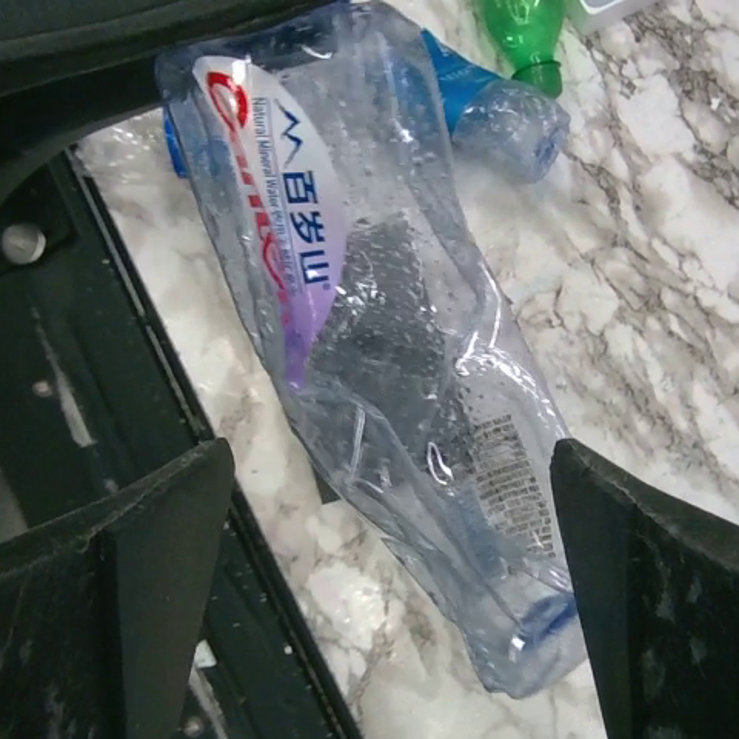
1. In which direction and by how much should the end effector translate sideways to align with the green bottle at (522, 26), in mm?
right 76 millimetres
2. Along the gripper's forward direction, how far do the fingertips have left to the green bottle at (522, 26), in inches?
approx. 12.7 inches
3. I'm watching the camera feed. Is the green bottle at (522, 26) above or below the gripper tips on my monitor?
above
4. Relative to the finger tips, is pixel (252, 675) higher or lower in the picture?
lower
